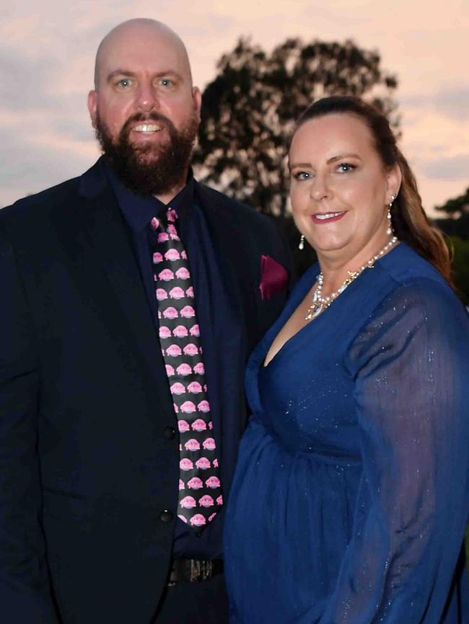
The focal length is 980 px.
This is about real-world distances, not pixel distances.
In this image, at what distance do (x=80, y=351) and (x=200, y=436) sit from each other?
491 millimetres

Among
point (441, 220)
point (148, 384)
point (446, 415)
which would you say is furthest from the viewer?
point (441, 220)

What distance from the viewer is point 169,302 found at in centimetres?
337

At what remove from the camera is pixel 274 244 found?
3938 mm

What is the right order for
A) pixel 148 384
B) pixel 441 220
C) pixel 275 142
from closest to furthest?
1. pixel 148 384
2. pixel 275 142
3. pixel 441 220

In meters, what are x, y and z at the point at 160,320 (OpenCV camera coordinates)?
(-0.25, 0.03, 3.36)

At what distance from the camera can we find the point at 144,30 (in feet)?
12.0

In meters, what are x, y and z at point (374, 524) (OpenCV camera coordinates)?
(0.37, 0.57, 2.64)

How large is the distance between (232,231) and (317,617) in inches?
60.2

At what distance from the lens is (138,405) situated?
322 cm

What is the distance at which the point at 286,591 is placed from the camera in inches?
115

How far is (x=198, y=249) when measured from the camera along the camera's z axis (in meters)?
3.60

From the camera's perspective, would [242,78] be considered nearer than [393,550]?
No

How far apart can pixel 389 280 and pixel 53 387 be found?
117 cm

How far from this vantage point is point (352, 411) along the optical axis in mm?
2758

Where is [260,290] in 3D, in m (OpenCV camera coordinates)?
(0.10, -0.08, 3.69)

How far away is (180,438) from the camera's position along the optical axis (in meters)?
3.29

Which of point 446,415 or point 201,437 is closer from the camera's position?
point 446,415

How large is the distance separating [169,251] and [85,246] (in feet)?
0.96

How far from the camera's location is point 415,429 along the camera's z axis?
8.48 feet

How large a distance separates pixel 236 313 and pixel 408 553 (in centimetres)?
119

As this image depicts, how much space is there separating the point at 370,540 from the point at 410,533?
11 centimetres

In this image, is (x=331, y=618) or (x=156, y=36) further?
(x=156, y=36)
